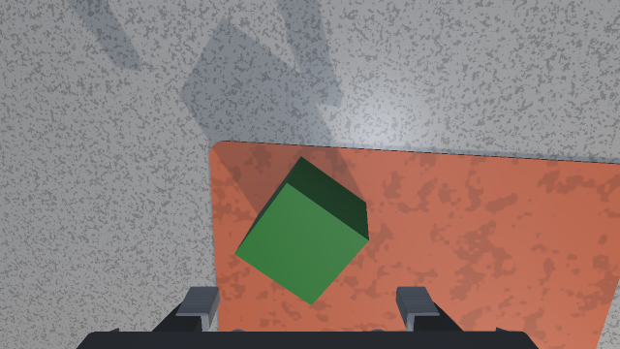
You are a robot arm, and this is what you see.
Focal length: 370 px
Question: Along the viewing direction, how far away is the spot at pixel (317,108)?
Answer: 0.172 meters.

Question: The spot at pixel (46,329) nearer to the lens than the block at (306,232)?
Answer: No.

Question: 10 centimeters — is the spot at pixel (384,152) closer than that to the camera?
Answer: No.

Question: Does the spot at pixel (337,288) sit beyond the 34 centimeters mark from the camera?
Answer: No.

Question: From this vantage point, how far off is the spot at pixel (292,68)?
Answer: 0.168 meters.

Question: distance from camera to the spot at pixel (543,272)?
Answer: 0.183 meters.

